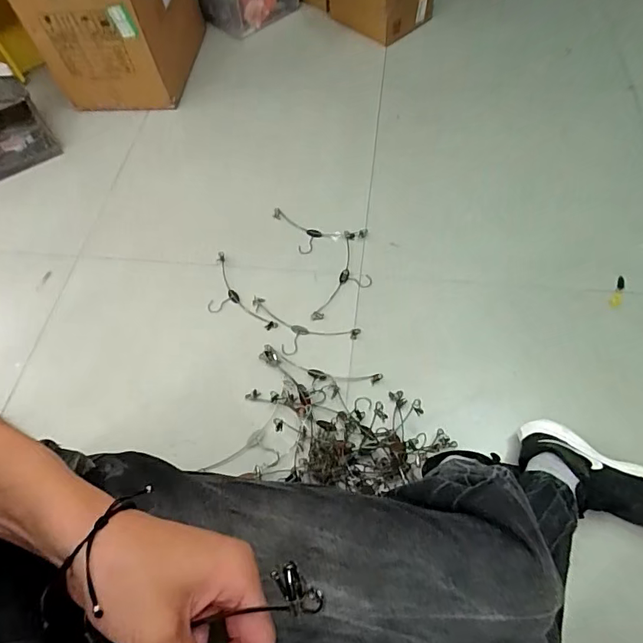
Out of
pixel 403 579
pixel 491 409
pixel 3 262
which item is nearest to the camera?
pixel 403 579

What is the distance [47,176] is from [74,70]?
0.327 meters

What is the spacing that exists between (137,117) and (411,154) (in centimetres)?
94.8

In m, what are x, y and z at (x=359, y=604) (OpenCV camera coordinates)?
(0.028, 0.208, 0.333)

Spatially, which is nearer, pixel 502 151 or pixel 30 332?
pixel 30 332

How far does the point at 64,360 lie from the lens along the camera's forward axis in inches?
39.61

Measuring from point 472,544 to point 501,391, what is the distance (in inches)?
26.67

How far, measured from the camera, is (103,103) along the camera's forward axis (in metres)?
1.510

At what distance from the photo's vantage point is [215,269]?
1.164 m

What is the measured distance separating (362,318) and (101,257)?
28.19 inches

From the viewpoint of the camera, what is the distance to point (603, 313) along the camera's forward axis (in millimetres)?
1040

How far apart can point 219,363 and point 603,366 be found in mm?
851

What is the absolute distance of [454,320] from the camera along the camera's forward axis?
3.460ft

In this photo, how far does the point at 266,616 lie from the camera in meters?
0.268

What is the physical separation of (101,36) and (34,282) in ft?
2.512

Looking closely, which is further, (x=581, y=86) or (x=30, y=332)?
(x=581, y=86)

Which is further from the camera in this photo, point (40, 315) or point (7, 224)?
point (7, 224)

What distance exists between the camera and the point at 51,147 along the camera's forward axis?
55.61 inches

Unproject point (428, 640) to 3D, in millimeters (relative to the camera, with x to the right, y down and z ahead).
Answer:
(78, 232, 329)

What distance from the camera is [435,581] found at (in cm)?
33.6

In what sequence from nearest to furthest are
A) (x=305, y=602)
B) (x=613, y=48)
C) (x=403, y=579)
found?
(x=305, y=602), (x=403, y=579), (x=613, y=48)

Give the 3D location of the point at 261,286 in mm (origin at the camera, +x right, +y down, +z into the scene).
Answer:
(-150, -86, 1125)

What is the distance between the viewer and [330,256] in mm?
1149
